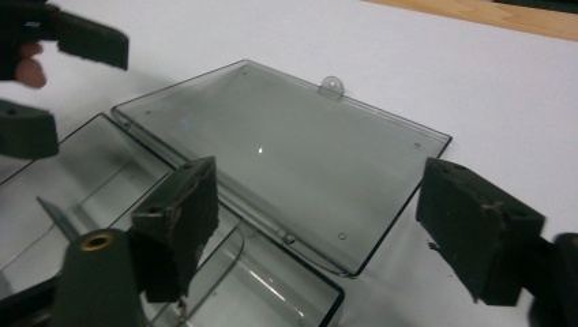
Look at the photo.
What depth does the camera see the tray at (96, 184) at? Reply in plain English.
8.3 in from the camera.
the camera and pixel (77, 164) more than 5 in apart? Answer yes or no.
Yes.
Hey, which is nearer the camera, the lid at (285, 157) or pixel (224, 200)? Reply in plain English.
Pixel (224, 200) is nearer.
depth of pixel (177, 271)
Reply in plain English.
Maybe 2.8 in.
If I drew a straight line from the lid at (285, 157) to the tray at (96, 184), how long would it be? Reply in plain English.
It's about 5.4 in.
